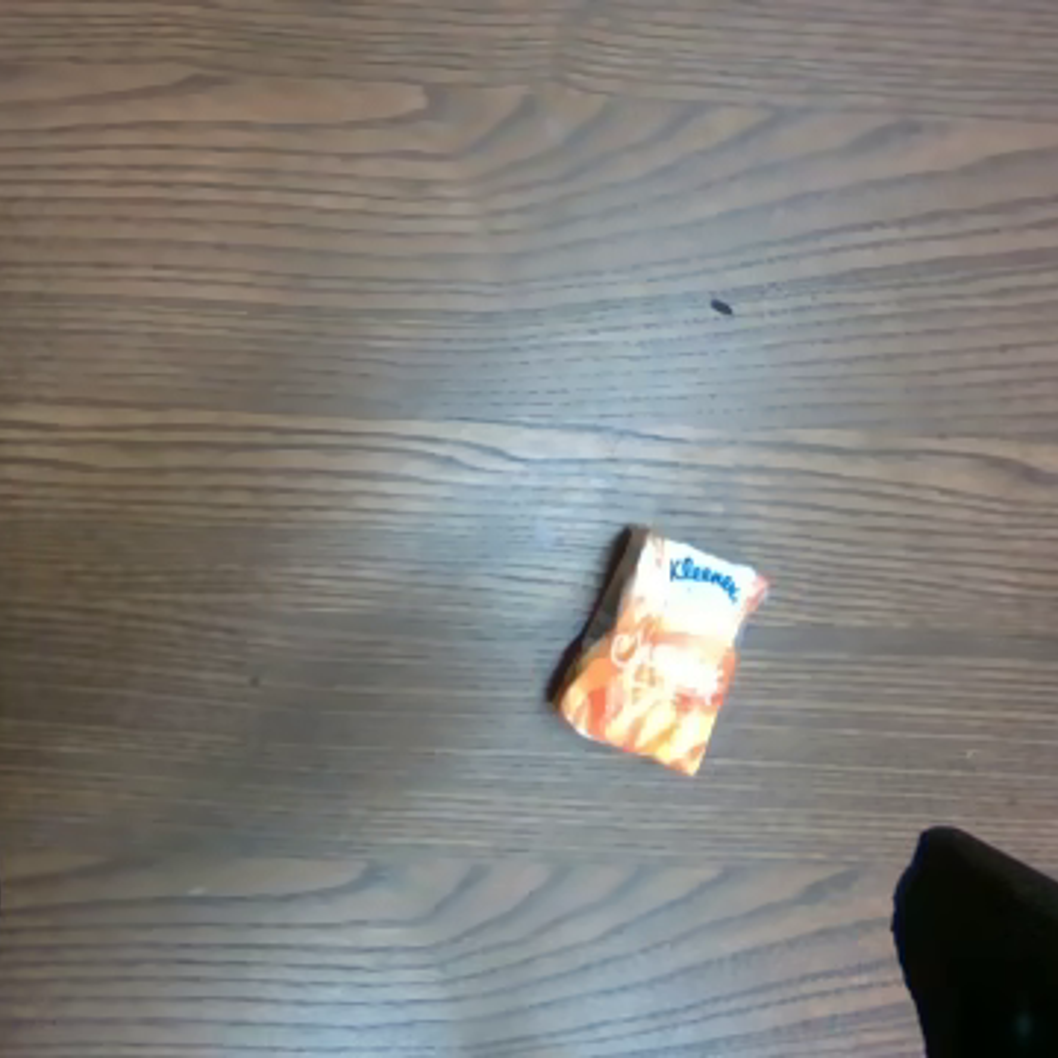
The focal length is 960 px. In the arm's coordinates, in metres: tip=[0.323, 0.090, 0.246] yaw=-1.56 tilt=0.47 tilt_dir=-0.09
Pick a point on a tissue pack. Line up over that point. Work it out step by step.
Tissue pack: at (662, 648)
Where the gripper would land: (399, 630)
Gap right in the image ≈ 0.089 m
Gap up in the image ≈ -0.003 m
Image right, in the arm's axes = (cos(yaw), sin(yaw)) = (cos(-1.56), sin(-1.56)) = (0.011, -1.000)
Image up, in the arm's axes = (-sin(yaw), cos(yaw)) = (1.000, 0.011)
Move = gap right × image right + gap up × image up = 0.089 × (0.011, -1.000) + (-0.003) × (1.000, 0.011) = (-0.002, -0.089) m
Target = tip + move = (0.323, 0.090) + (-0.002, -0.089) = (0.321, 0.001) m
Distance to move = √((-0.002)² + (-0.089)²) = 0.089 m
Lined up before moving (within 0.02 m)? 0.089 ≥ 0.02, so no
